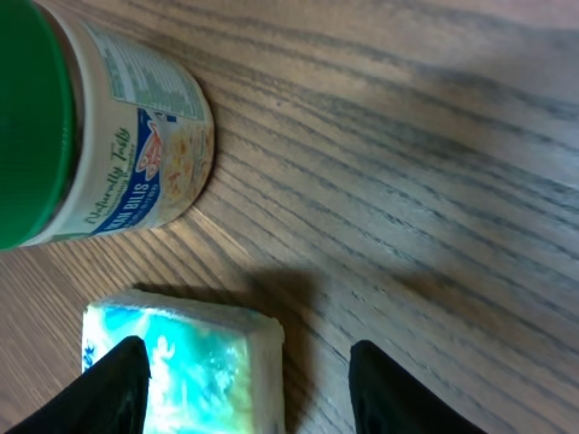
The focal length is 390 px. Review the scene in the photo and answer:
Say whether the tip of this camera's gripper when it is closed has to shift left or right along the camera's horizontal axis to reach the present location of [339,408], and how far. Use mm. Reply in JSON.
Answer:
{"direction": "right", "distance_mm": 24}

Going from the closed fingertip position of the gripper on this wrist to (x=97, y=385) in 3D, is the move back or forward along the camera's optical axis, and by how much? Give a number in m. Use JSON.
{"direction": "back", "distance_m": 0.029}

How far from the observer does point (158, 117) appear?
11.0 cm

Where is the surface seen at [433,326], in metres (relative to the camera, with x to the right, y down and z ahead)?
(0.042, 0.032, 0.119)

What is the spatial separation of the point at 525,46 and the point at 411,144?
0.04 m

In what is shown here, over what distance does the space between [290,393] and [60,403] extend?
0.09 metres

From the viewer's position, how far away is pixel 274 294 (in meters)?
0.14

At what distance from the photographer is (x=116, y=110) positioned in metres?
0.10

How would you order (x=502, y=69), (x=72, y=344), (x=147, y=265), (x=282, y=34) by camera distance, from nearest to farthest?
(x=502, y=69)
(x=282, y=34)
(x=147, y=265)
(x=72, y=344)

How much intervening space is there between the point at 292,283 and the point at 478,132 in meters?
0.07

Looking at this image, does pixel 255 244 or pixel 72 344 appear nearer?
pixel 255 244

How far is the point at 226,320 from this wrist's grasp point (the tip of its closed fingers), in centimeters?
2.9

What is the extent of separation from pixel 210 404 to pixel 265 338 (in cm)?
2.5

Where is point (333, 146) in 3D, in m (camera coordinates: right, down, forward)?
(0.014, -0.022, 0.126)

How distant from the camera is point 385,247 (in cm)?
12.2

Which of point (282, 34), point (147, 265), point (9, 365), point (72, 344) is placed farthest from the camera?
point (9, 365)

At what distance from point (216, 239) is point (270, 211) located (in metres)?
0.03

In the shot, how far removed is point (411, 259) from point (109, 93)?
9.5 cm

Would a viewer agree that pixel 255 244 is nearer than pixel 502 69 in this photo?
No

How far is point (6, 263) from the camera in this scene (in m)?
0.20

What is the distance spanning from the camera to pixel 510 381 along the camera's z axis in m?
0.11

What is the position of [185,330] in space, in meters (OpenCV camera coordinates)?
(-0.032, 0.035, 0.119)

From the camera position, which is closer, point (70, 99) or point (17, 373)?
point (70, 99)

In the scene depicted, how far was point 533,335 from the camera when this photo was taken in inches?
4.30

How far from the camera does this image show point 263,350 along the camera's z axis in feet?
0.38

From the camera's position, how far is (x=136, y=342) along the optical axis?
0.09 meters

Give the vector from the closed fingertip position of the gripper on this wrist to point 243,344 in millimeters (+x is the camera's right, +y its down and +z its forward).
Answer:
(-6, 2, 17)
